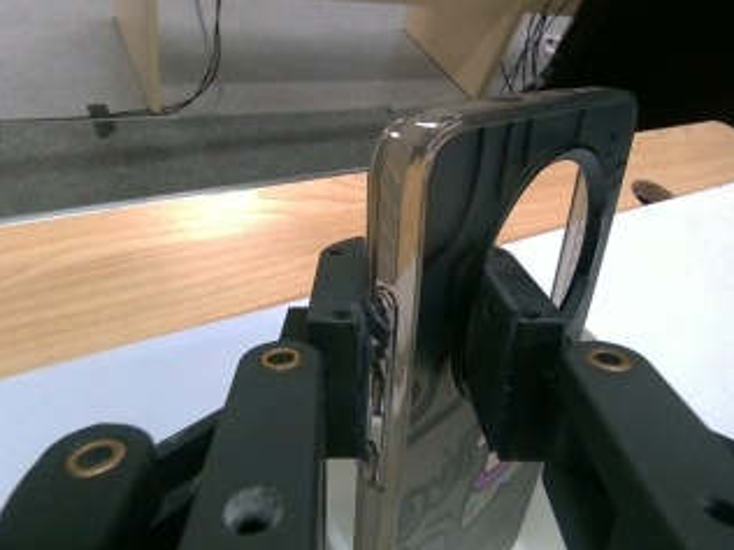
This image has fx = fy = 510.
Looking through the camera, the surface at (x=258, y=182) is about 1.33 m away.
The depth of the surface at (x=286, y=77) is 1.71 m.
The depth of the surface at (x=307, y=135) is 1.52 m.
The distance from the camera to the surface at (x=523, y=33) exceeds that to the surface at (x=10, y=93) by 0.52 m.
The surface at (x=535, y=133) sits 0.09 m from the camera.
